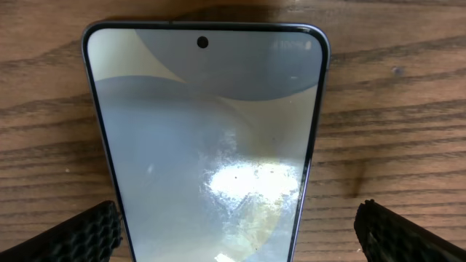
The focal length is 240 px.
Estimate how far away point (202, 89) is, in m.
0.076
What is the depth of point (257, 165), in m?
0.087
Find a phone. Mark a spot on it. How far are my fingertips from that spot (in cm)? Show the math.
Where the fingertips would meet: at (231, 215), depth: about 9.5 cm
Phone: at (207, 87), depth: about 7.6 cm
Forward = object depth - fingertip depth = 7.6 - 9.5 = -1.9 cm
Right of the fingertips: about -0.7 cm
Down from the fingertips: about -4.8 cm
Distance = sqrt(forward^2 + right^2 + down^2) = sqrt((-1.9)^2 + (-0.7)^2 + (-4.8)^2) = 5.2 cm
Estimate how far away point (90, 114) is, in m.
0.089
